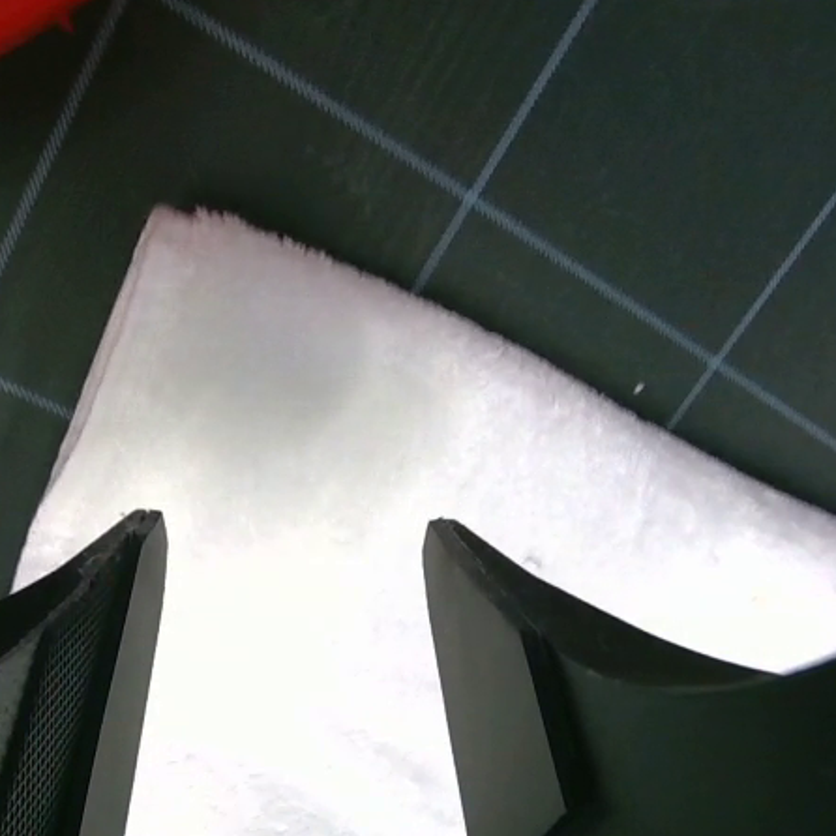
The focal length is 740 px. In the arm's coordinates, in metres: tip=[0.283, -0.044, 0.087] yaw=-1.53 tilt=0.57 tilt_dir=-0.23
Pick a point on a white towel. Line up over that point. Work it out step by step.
White towel: at (278, 400)
Where the gripper would land: (257, 430)
Offset right in the image: about 0.006 m
Offset up in the image: about 0.009 m
Image right, in the arm's axes = (cos(yaw), sin(yaw)) = (cos(-1.53), sin(-1.53)) = (0.041, -0.999)
Image up, in the arm's axes = (-sin(yaw), cos(yaw)) = (0.999, 0.041)
Move = offset right * image right + offset up * image up = 0.006 * (0.041, -0.999) + 0.009 * (0.999, 0.041) = (0.009, -0.006) m
Goal = tip + move = (0.283, -0.044) + (0.009, -0.006) = (0.292, -0.050) m
Length of the move = sqrt(0.009^2 + (-0.006)^2) = 0.011 m
Lined up already (within 0.02 m)? 0.011 < 0.02, so yes
